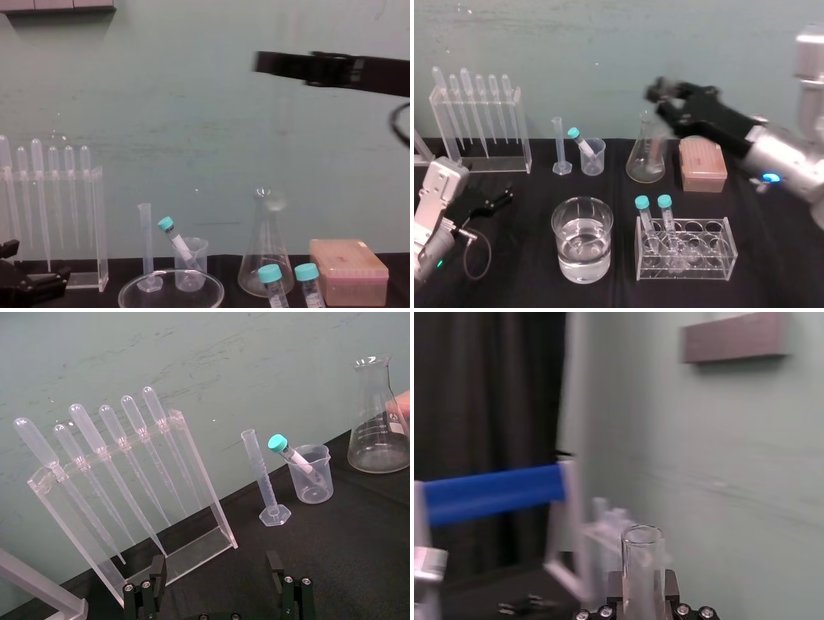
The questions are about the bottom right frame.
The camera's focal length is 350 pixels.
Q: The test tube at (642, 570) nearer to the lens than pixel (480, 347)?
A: yes
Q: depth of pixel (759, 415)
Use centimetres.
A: 69.3 centimetres
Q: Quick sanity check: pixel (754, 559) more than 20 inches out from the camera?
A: yes
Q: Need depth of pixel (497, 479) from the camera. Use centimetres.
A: 67.9 centimetres
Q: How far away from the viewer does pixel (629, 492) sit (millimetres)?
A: 1031 millimetres
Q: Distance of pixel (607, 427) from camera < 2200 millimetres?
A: yes
